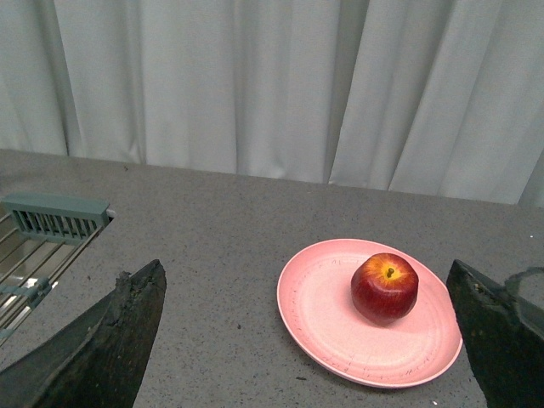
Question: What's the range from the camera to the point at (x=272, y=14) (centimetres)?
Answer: 56.8 cm.

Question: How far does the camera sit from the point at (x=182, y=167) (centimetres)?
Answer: 75.0 cm.

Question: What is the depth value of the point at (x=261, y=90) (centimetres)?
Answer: 64.1 cm.

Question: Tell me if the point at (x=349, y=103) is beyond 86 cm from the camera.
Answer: No.

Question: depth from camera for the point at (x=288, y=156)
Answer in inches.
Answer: 27.7 in.

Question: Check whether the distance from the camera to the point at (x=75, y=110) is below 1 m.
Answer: Yes.

